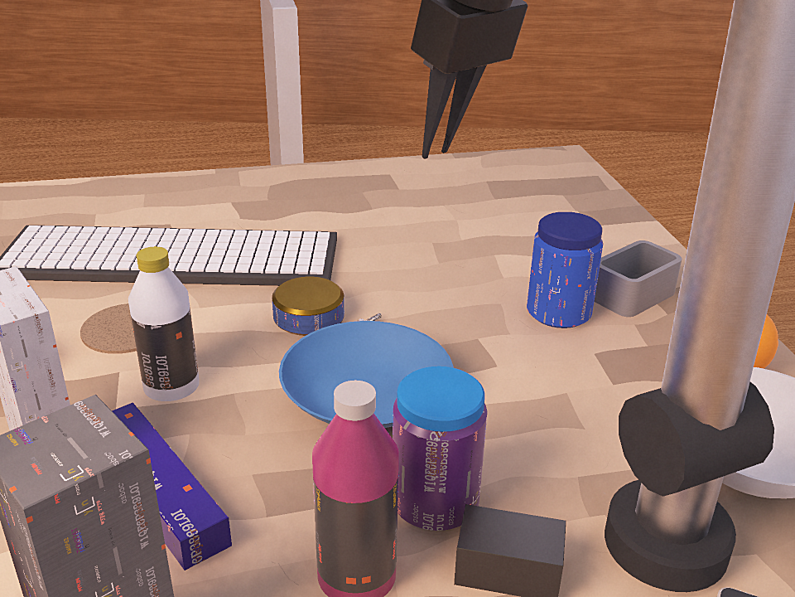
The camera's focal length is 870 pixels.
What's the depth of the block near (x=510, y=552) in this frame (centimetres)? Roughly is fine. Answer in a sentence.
Looking through the camera, the block near (x=510, y=552) is about 69 centimeters away.
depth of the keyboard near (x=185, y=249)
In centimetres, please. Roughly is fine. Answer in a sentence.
From the look of it, the keyboard near (x=185, y=249) is 116 centimeters from the camera.
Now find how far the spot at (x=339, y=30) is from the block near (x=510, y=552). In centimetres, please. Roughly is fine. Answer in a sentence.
A string stretched from the block near (x=510, y=552) to the spot at (x=339, y=30) would measure 346 centimeters.
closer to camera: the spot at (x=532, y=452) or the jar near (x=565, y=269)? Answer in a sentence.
The nearer to the camera, of the spot at (x=532, y=452) and the jar near (x=565, y=269), is the spot at (x=532, y=452).
